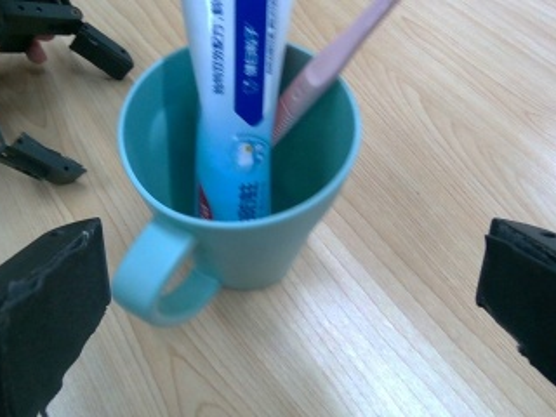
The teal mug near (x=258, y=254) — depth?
14.1 cm.
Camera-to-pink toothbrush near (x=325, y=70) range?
13.9 cm.
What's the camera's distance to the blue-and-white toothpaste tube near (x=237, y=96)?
12.6 cm.
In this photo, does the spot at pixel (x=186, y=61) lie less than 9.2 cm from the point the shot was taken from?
No.
